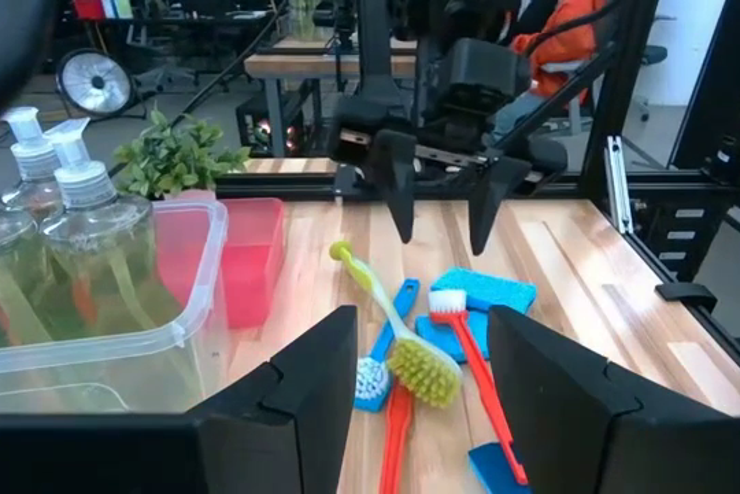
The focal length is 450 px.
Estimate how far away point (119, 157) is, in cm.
54.3
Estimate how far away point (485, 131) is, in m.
0.36
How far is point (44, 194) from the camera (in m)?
0.28
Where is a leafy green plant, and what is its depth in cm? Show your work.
Position in the image: (170, 158)
Edge pixels: (121, 145), (233, 172)
Apparent span = √((233 - 121)² + (172 - 145)²) = 115 px
Actual span ≈ 14.0 cm
Depth = focal length × actual span / apparent span = 450 × 14.0 / 115 = 54.8 cm
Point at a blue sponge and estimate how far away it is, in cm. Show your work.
Position in the image: (494, 290)
Edge pixels: (435, 281), (531, 303)
Apparent span = √((531 - 435)² + (303 - 281)²) = 98 px
Actual span ≈ 9.9 cm
Depth = focal length × actual span / apparent span = 450 × 9.9 / 98 = 45.5 cm
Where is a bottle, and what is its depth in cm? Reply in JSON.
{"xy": [33, 198], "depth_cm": 27.9}
